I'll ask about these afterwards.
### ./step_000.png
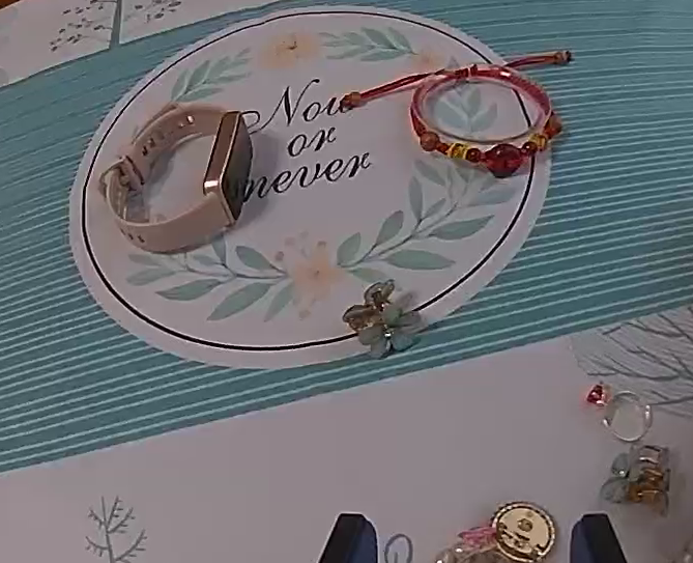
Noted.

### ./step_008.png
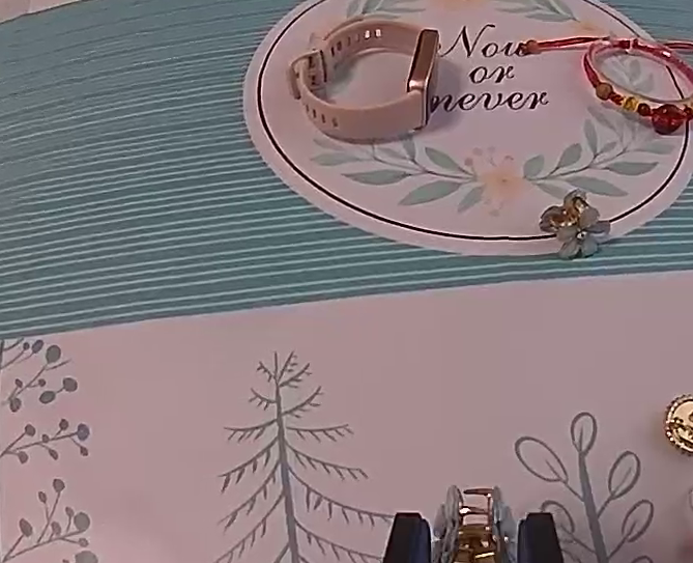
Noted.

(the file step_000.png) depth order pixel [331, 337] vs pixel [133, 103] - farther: Pixel [133, 103]
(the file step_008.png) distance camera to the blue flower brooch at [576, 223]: 20.6 cm
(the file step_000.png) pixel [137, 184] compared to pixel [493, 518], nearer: Pixel [493, 518]
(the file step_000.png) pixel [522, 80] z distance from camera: 26.9 cm
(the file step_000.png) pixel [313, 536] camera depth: 17.7 cm
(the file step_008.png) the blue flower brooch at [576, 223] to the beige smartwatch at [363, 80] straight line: 12.0 cm
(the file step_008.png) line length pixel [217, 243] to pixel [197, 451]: 7.7 cm
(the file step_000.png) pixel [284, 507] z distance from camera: 18.3 cm
